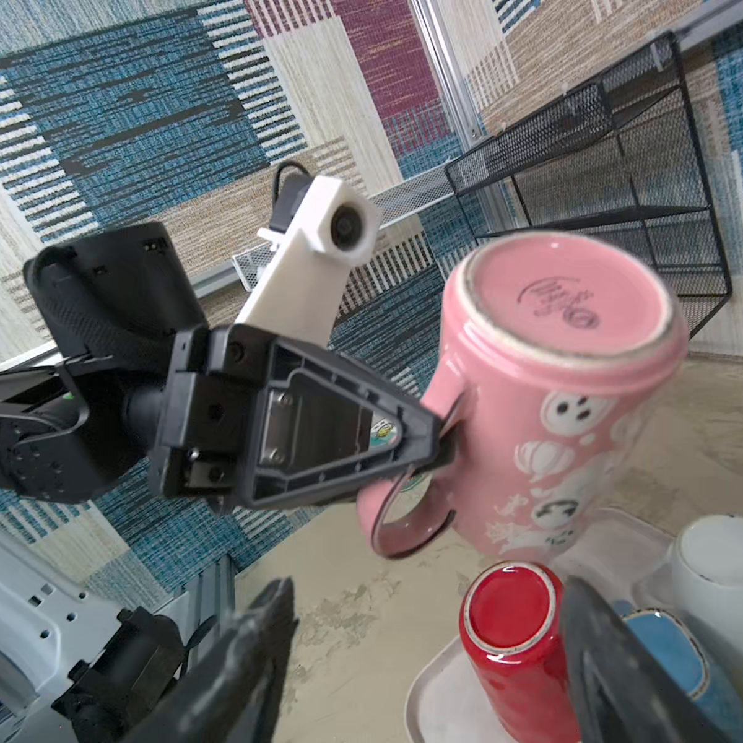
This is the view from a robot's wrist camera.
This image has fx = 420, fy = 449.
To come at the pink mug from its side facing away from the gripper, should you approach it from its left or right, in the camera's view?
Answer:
right
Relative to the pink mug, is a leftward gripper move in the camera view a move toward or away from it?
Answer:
away from
